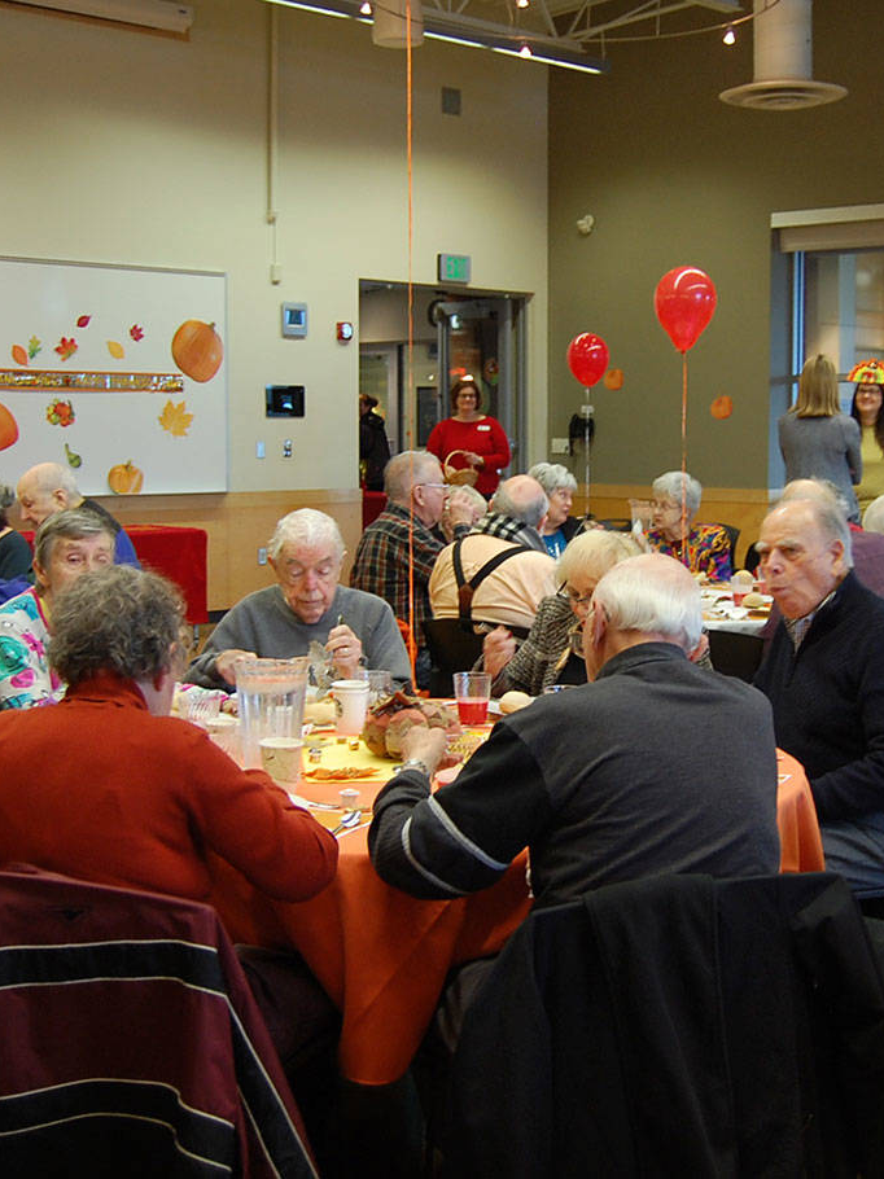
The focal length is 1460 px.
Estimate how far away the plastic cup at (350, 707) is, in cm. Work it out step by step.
Endpoints: (350, 679), (350, 736)
True size ≈ 12.6 cm
Apparent size = 736 - 679 = 57 px
Distance = focal length × true size / apparent size = 1460 × 12.6 / 57 = 322.7 cm
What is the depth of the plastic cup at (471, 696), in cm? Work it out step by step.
Endpoints: (473, 671), (473, 726)
True size ≈ 12.4 cm
Apparent size = 726 - 671 = 55 px
Distance = focal length × true size / apparent size = 1460 × 12.4 / 55 = 329.2 cm
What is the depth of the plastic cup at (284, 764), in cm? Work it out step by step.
Endpoints: (285, 738), (285, 791)
True size ≈ 10.4 cm
Apparent size = 791 - 738 = 53 px
Distance = focal length × true size / apparent size = 1460 × 10.4 / 53 = 286.5 cm
